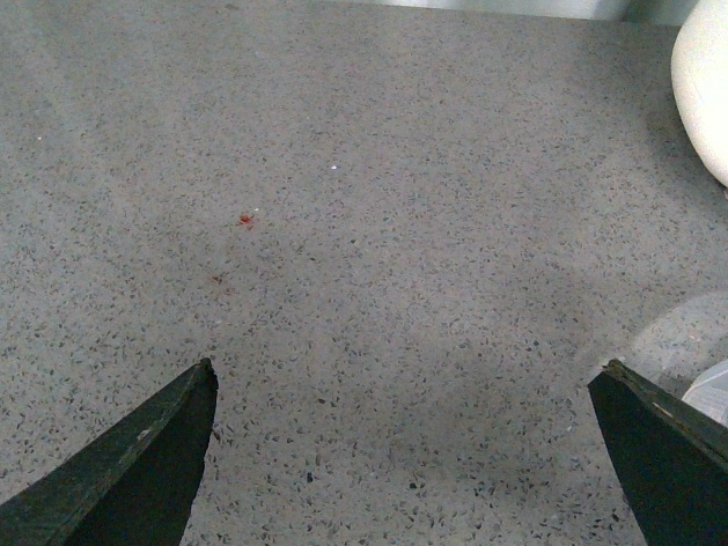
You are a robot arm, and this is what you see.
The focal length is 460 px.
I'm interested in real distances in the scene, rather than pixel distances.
The distance from pixel (41, 81) to pixel (267, 297) is 31 centimetres.
The distance from the camera to pixel (413, 171) comes out to 31 centimetres.
Of pixel (440, 27) and pixel (433, 97), the shallower in depth is pixel (433, 97).
The picture puts pixel (41, 81) at a depth of 38 centimetres.
